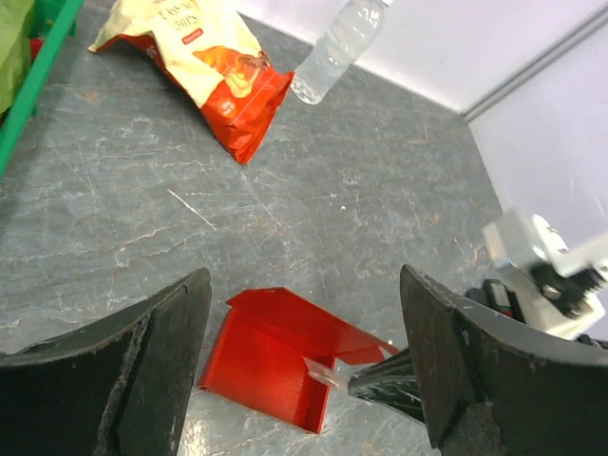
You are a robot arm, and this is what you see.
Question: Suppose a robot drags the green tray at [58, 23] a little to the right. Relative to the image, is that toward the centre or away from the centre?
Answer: toward the centre

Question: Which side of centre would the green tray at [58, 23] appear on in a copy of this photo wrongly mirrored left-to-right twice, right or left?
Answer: left

